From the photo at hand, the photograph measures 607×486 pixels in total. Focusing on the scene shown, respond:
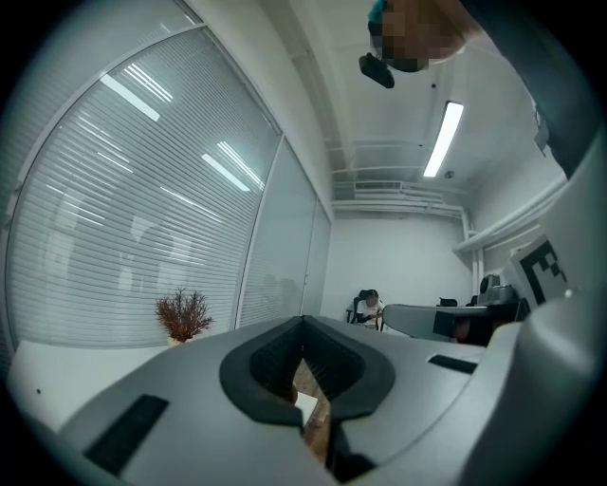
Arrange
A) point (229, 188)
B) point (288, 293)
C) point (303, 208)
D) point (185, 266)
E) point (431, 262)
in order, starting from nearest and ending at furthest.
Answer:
point (185, 266) → point (229, 188) → point (288, 293) → point (303, 208) → point (431, 262)

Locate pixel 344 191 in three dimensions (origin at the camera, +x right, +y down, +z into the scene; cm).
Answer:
(93.9, -117.0, 307.3)

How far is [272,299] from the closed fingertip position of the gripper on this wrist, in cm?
113.5

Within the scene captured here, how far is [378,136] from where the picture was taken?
185.9 cm

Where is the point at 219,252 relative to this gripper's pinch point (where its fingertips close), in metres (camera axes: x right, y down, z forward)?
(-0.451, -0.004, 0.582)

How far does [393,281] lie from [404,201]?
1.51m

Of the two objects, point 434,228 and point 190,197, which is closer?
point 190,197

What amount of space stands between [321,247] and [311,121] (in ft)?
6.49

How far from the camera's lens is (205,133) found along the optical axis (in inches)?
20.72

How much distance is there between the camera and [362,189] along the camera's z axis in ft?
8.24

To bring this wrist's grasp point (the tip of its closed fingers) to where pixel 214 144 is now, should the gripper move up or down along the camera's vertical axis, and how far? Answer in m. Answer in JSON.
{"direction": "up", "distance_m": 0.567}

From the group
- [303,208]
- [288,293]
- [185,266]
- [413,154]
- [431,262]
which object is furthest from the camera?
[431,262]

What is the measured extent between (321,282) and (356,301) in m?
0.73

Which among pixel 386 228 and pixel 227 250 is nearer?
pixel 227 250

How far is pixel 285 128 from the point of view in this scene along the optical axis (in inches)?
45.29

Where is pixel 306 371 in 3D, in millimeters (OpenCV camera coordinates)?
(40, 1493, 1323)

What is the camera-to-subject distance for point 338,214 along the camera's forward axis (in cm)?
310.8

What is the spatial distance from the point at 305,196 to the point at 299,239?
56.1cm

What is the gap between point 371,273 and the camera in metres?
2.53

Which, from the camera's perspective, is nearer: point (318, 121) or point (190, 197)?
point (190, 197)

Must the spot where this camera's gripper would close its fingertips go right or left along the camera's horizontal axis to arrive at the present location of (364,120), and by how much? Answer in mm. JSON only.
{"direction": "right", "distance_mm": 919}

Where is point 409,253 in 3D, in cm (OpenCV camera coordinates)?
(207.5, 22.0, 242.8)

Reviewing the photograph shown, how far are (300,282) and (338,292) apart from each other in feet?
4.17

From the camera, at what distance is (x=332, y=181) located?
2.90m

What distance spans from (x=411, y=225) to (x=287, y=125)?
2.90 m

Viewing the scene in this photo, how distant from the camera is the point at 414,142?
5.637 feet

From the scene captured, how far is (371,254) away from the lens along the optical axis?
103.73 inches
